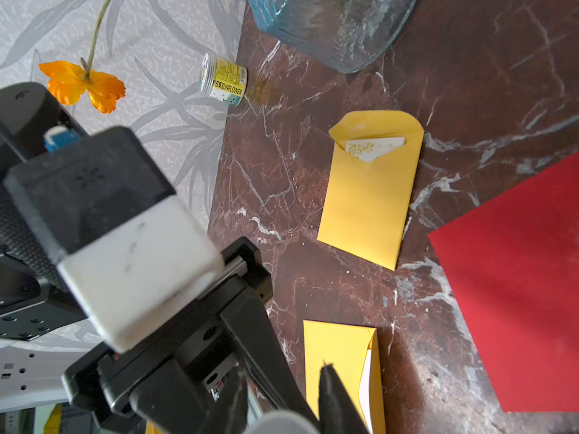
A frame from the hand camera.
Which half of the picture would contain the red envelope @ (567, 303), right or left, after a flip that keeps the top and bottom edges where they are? Left
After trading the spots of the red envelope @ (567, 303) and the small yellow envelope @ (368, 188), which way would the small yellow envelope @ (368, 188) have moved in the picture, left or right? Right
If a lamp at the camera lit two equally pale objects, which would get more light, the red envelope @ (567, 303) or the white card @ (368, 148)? The red envelope
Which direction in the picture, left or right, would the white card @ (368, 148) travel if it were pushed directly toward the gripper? Left
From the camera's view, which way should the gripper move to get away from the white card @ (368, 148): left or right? Left
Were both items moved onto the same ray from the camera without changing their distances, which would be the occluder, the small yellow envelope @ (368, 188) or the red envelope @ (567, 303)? The red envelope
